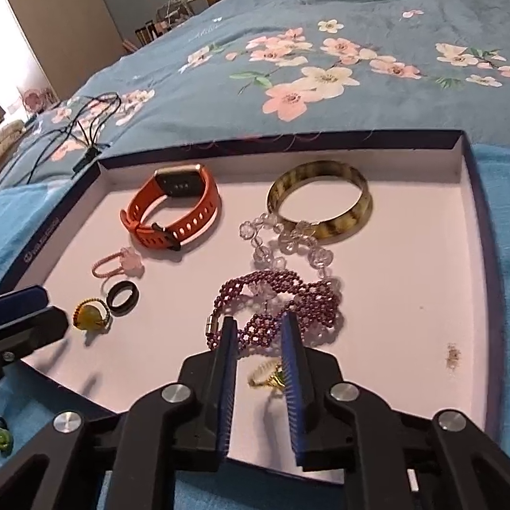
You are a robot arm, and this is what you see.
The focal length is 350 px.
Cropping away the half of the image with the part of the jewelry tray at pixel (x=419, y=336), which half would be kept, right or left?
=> left
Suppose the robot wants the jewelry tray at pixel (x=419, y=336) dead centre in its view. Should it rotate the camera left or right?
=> right
